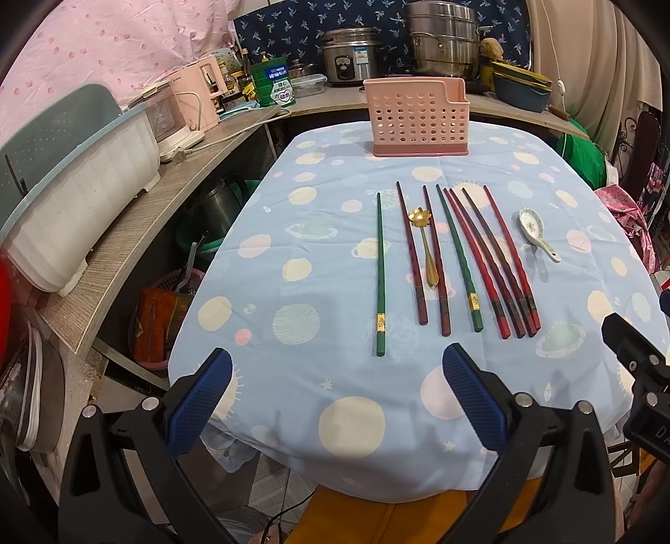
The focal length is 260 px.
Question: At what distance from the camera does the point at (480, 285) appear?
Answer: Roughly 236 mm

Question: At what distance from the camera does the point at (499, 332) appear?
Answer: Roughly 200 mm

Question: At what distance from the camera does the point at (129, 334) appear?
Answer: Roughly 492 mm

Question: At what distance from the camera does the point at (401, 393) appear?
Answer: Roughly 187 mm

